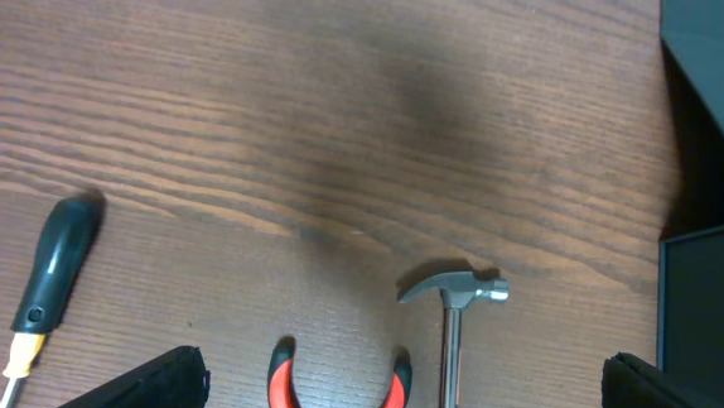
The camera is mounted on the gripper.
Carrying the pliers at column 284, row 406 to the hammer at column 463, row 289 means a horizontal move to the right in the frame.
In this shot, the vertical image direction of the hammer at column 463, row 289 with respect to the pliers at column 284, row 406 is up.
